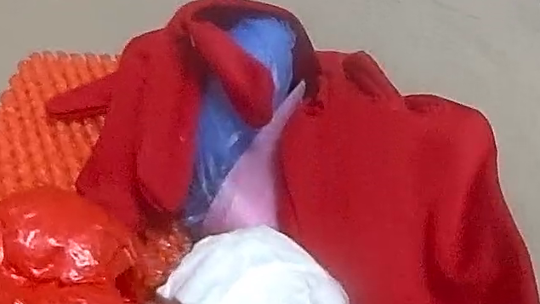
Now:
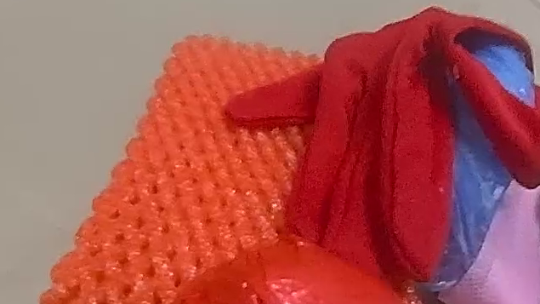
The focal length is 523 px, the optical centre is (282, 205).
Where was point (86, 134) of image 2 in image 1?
out of view
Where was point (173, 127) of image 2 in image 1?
[7, 127]
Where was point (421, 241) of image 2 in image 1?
[163, 181]
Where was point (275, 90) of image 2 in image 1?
[90, 87]
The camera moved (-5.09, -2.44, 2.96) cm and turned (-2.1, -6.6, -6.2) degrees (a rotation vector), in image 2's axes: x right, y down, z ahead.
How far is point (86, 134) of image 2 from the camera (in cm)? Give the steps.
In image 1: out of view, so can't triangulate
Depth by eye ≈ 19.7 cm
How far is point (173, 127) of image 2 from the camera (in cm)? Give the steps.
In image 1: (7, 127)
Lens distortion: too large to triangulate
Depth by eye ≈ 17.8 cm
